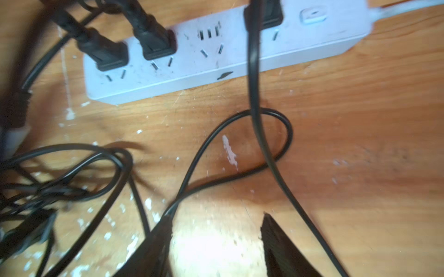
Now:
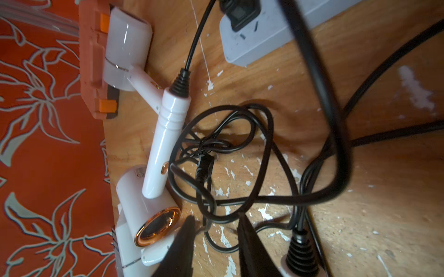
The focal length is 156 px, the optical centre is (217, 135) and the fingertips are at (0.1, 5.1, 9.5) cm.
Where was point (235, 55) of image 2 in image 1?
[100, 94]
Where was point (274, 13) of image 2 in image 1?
[140, 70]
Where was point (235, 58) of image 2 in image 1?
[100, 97]
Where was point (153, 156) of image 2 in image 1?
out of view
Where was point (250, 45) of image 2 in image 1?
[116, 89]
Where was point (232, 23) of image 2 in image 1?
[96, 62]
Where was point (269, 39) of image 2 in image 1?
[135, 90]
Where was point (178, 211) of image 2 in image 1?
out of view
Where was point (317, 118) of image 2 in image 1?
[176, 166]
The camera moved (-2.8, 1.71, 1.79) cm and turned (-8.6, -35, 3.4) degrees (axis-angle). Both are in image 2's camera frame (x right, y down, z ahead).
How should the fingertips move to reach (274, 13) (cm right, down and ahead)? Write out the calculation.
Match in image 1: (140, 70)
Lens distortion: small
With the camera's turn undone = (140, 70) rotated by (8.6, 35, -3.4) degrees = (235, 51)
Disparity in x = 235 - 274 = -39 px
Pixels from centre = 235 - 217 = 18 px
Depth = (focal length × move right - pixels from centre × move ahead) / disparity = (156 × (-2.8) - 18 × 1.79) / (-39) = (-436.8 - 32.22) / (-39) = -469.02 / (-39) = 12.0 cm
Right of the camera ≈ 4.5 cm
Down from the camera ≈ -8.7 cm
Offset = (right, down, depth) - fingertips = (4.5, -8.7, 12.0) - (0.1, 5.1, 9.5) = (4.4, -13.8, 2.5) cm
Is that point where the fingertips would close? no
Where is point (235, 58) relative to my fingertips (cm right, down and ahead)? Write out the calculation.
Match in image 1: (100, 97)
Lens distortion: small
With the camera's turn undone = (100, 97) rotated by (8.6, 35, -3.4) degrees = (208, 85)
Disparity in x = 208 - 235 = -27 px
Pixels from centre = 208 - 217 = -9 px
Depth = (focal length × move right - pixels from centre × move ahead) / disparity = (156 × (-2.8) - (-9) × 1.79) / (-27) = (-436.8 - (-16.11)) / (-27) = -420.69 / (-27) = 15.6 cm
Right of the camera ≈ 1.9 cm
Down from the camera ≈ -7.2 cm
Offset = (right, down, depth) - fingertips = (1.9, -7.2, 15.6) - (0.1, 5.1, 9.5) = (1.8, -12.3, 6.1) cm
Is that point where the fingertips would close? no
